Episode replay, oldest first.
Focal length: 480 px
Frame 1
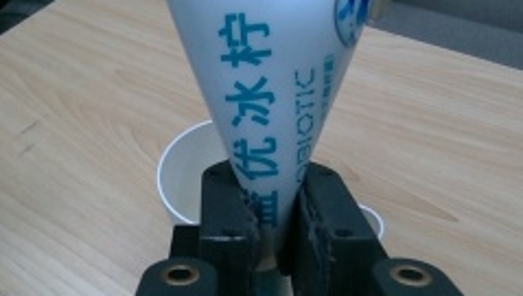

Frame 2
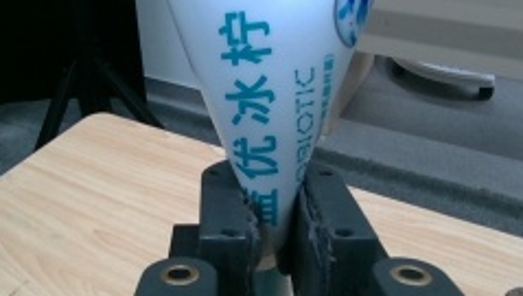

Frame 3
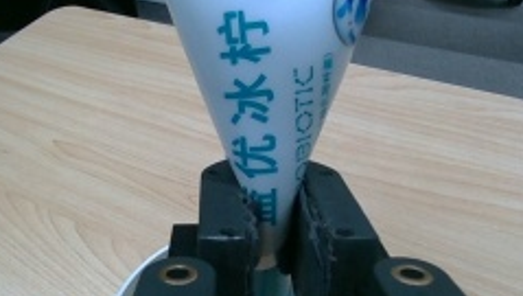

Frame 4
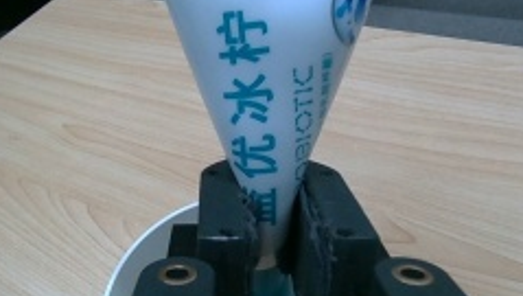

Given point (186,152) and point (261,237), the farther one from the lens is point (186,152).
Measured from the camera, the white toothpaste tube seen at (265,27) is seven centimetres away.
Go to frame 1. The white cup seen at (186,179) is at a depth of twenty-seven centimetres.
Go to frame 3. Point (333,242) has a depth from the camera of eight centimetres.
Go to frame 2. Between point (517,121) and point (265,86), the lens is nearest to point (265,86).
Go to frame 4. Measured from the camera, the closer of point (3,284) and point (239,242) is point (239,242).
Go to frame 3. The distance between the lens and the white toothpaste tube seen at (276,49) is seven centimetres.
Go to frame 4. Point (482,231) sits twenty-five centimetres from the camera.
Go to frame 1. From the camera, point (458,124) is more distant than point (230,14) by thirty-three centimetres.
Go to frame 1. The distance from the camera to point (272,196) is nine centimetres.
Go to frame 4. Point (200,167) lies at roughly thirty centimetres from the camera.
